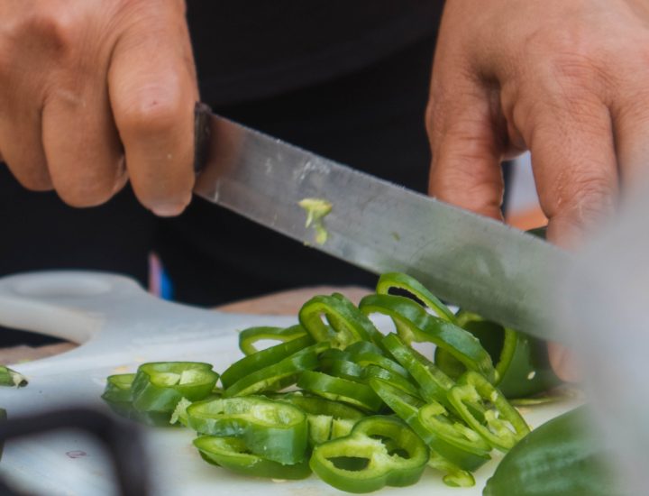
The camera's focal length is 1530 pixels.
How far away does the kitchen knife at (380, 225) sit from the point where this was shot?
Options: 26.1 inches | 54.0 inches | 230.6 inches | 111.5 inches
26.1 inches
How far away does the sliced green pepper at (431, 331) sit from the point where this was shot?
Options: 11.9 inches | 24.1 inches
24.1 inches
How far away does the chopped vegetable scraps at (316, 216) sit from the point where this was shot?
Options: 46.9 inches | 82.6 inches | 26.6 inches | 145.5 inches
26.6 inches
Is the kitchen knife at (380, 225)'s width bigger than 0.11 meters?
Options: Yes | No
No
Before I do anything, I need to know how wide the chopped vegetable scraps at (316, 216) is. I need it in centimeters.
1.1 centimeters
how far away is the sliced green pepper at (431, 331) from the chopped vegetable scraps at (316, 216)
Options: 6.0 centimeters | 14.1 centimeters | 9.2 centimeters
9.2 centimeters
